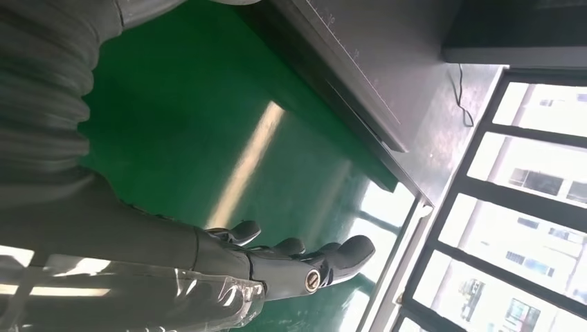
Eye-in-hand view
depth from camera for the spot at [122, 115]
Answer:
23.5 cm
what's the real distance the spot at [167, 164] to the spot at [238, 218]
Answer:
10.6 cm
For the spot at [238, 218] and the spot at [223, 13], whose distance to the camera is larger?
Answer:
the spot at [238, 218]
